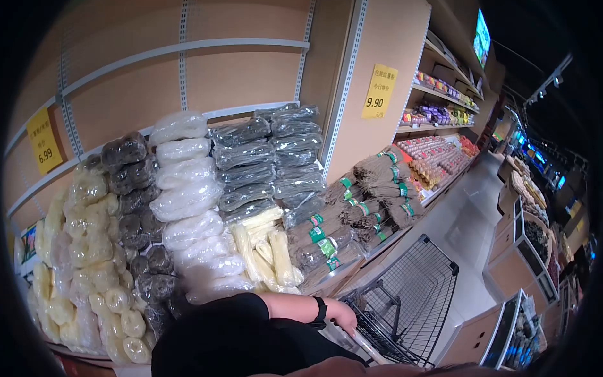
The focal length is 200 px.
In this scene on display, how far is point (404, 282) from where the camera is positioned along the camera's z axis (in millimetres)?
1091

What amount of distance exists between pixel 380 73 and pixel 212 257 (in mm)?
1076

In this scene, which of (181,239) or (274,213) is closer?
(181,239)

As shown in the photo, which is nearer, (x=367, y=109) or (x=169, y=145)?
(x=169, y=145)

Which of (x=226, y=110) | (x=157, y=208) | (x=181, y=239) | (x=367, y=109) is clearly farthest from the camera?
(x=367, y=109)

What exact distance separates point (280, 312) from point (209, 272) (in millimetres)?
300

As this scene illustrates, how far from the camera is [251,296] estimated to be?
1.217ft

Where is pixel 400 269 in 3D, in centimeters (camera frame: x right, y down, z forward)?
(67.6, 55.4, 114.7)

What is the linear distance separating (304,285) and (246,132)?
0.667 metres

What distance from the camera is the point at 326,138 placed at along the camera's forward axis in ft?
3.088

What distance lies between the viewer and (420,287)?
1046mm

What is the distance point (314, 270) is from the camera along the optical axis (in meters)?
0.804

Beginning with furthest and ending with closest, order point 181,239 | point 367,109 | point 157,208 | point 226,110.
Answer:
point 367,109 → point 226,110 → point 181,239 → point 157,208

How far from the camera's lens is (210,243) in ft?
2.112

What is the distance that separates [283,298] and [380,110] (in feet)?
3.279

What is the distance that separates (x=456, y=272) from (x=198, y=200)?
1.377 metres

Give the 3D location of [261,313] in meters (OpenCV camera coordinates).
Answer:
(-0.085, 0.262, 0.348)

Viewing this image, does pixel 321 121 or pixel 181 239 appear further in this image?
pixel 321 121

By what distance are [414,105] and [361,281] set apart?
190.3 cm

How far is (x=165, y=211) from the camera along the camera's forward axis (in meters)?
0.540

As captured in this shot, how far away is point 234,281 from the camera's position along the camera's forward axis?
1.911ft

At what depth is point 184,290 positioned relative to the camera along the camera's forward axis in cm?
51.9

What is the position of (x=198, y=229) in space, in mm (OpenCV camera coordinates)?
(-366, 145, 624)
